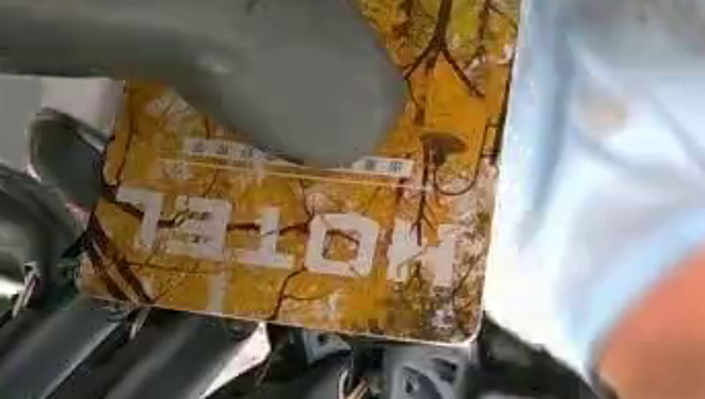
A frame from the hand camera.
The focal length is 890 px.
farther from lens, the yellow hotel card seen at column 457, row 91 or the spot at pixel column 545, row 52 ... The spot at pixel column 545, row 52
the spot at pixel column 488, row 391 vs the spot at pixel column 669, row 161 nearer ... The spot at pixel column 669, row 161
distance from camera to the spot at pixel column 677, row 206 ... 66.3 cm
the spot at pixel column 671, row 58 observed depth ... 65.6 cm
